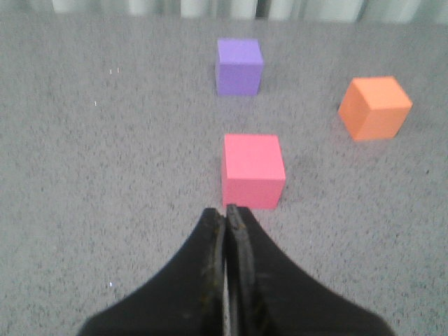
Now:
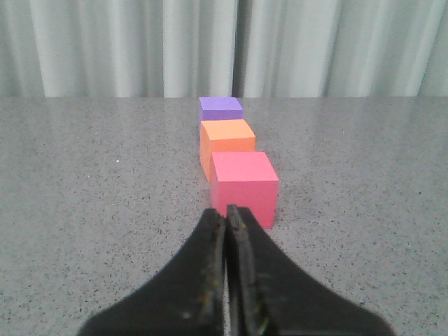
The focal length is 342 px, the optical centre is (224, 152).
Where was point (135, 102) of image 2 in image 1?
[149, 23]
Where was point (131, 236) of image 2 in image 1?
[146, 210]
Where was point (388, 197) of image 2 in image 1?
[394, 175]
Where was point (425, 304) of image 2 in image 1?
[395, 302]
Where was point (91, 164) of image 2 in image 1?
[107, 116]
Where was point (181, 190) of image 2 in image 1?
[194, 157]
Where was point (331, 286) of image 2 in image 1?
[318, 277]
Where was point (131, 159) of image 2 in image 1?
[146, 112]
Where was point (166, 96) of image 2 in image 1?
[183, 13]
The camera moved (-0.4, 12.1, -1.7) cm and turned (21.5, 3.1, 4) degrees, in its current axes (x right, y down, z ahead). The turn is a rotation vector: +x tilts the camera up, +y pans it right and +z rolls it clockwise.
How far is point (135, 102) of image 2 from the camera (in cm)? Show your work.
In image 1: (149, 23)
Lens distortion: small
With the camera's turn undone = (149, 23) rotated by (-21.5, -3.1, -4) degrees = (130, 162)
Disparity in y = 162 - 102 = 60 px
Pixels from centre = 162 - 152 = 10 px
Depth = (focal length * move down - pixels from centre * move ahead) / disparity = (342 * 12.1 - 10 * (-1.7)) / 60 = (4138.2 - (-17)) / 60 = 4155.2 / 60 = 69.3 cm
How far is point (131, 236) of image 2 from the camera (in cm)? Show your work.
In image 1: (146, 210)
Lens distortion: small
With the camera's turn undone = (146, 210) rotated by (-21.5, -3.1, -4) degrees = (122, 368)
Disparity in y = 368 - 236 = 132 px
Pixels from centre = 368 - 152 = 216 px
Depth = (focal length * move down - pixels from centre * move ahead) / disparity = (342 * 12.1 - 216 * (-1.7)) / 132 = (4138.2 - (-367.2)) / 132 = 4505.4 / 132 = 34.1 cm
